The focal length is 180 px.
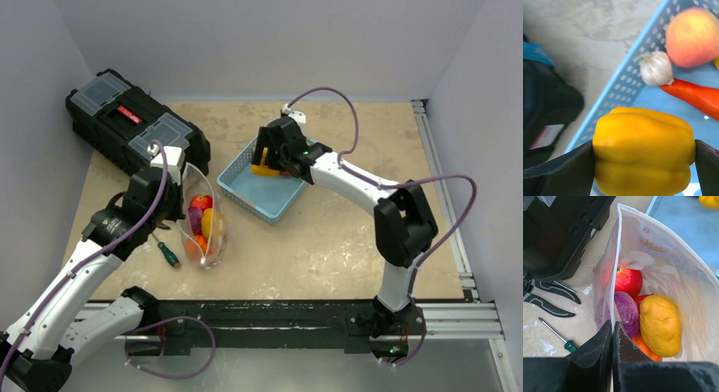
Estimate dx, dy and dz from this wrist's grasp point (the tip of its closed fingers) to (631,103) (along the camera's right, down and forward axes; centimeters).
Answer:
(-0.1, -2.8, 16.2)

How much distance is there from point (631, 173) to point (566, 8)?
1.325ft

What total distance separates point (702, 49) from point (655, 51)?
0.060 metres

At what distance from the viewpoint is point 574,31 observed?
0.395 meters

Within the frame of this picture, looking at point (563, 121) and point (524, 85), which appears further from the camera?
point (563, 121)

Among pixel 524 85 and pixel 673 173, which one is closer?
pixel 673 173

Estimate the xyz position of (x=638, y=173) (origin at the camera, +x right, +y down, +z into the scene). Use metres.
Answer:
(0.013, 0.054, 0.125)

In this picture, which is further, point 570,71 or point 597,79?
point 570,71

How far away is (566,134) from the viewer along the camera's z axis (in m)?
0.378

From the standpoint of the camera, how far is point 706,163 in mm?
104

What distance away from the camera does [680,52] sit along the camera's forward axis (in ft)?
0.671

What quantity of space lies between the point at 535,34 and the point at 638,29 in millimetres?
271

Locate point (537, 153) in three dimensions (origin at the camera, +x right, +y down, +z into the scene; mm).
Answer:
(-150, 102, 348)

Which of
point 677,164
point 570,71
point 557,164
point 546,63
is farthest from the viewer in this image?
point 570,71

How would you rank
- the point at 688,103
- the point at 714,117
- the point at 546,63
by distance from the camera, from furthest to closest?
the point at 546,63 → the point at 688,103 → the point at 714,117

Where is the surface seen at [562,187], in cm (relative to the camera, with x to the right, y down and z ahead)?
(-2.5, 3.9, 8.2)

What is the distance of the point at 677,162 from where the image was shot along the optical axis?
12.6cm

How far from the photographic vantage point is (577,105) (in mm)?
342

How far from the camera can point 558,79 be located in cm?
33.5

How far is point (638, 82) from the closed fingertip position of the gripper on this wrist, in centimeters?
14.5

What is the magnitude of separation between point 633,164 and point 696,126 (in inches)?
6.39

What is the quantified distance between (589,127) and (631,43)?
0.167 meters

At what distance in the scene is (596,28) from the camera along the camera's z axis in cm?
36.7

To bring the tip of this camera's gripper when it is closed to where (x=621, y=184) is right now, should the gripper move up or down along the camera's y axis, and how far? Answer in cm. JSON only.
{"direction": "down", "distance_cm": 2.3}

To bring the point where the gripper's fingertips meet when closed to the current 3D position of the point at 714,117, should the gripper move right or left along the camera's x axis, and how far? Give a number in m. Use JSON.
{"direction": "right", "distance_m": 0.097}

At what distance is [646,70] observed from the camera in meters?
0.221

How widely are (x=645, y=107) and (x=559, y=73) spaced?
0.703ft
